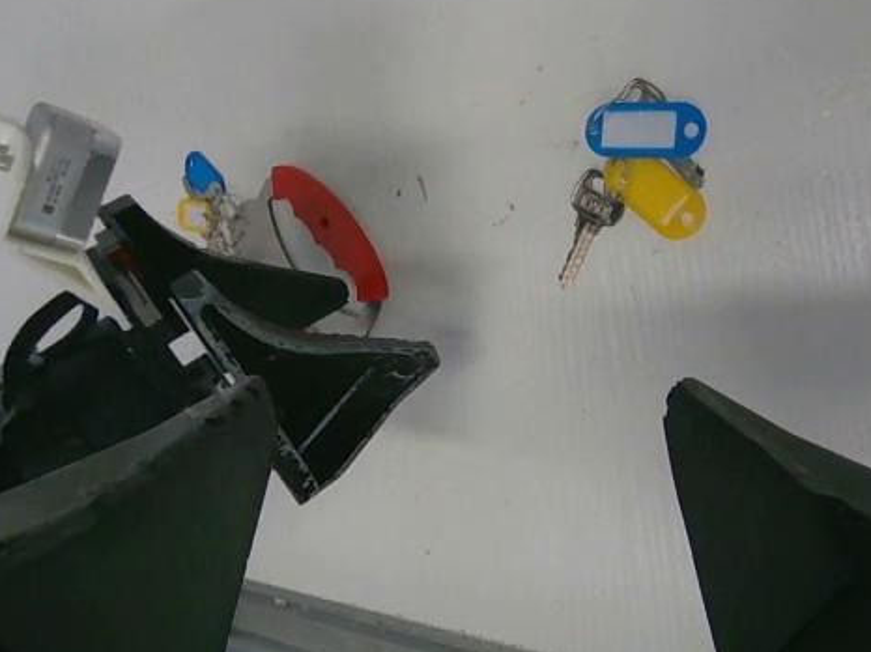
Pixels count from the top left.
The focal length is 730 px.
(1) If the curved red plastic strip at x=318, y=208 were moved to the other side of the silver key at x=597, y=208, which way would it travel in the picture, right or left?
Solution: right
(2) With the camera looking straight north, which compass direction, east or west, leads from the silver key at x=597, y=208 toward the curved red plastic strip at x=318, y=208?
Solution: west
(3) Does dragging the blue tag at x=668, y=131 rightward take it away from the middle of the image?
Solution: yes
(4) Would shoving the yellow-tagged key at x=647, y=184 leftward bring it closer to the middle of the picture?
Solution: yes
